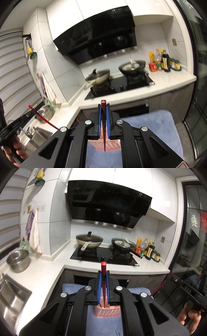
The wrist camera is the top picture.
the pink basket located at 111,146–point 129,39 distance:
102 centimetres
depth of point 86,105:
76 centimetres
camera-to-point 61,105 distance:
86 centimetres
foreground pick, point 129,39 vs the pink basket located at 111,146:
the pink basket located at 111,146
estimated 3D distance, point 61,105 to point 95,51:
81 centimetres
